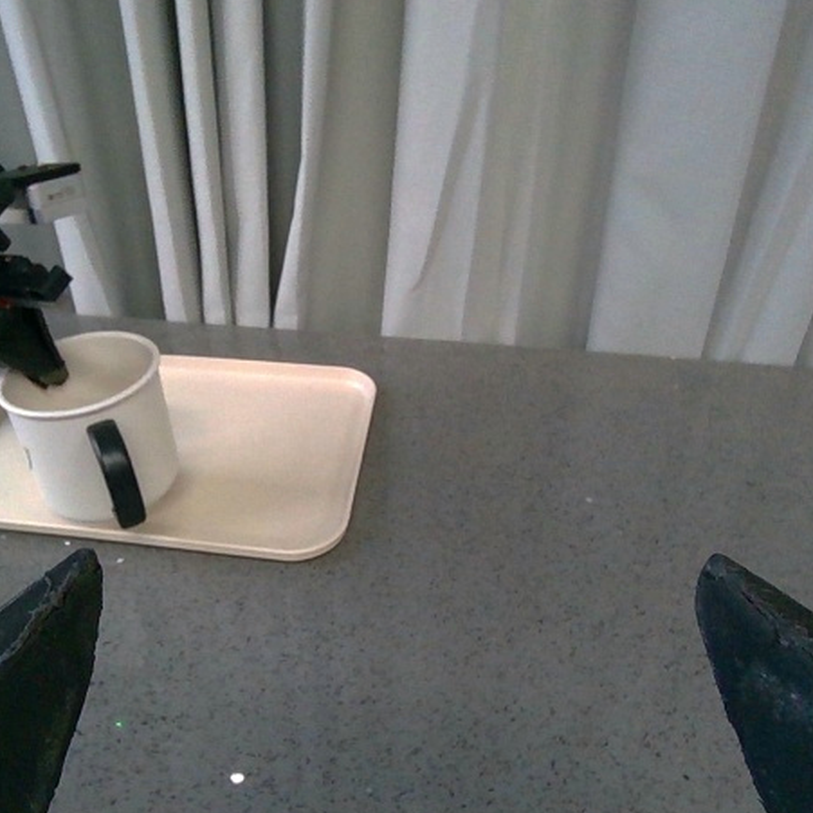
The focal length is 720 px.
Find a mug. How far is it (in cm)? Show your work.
Pixel: (98, 440)
Endpoints: (29, 465), (164, 401)
Size in pixels = √((164 - 29)² + (465 - 401)²) = 149 px
Physical size ≈ 9.2 cm
Depth = focal length · physical size / size in pixels = 720 · 9.2 / 149 = 44.5 cm
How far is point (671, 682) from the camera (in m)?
0.362
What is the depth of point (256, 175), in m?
0.613
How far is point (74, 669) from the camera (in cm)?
9.0
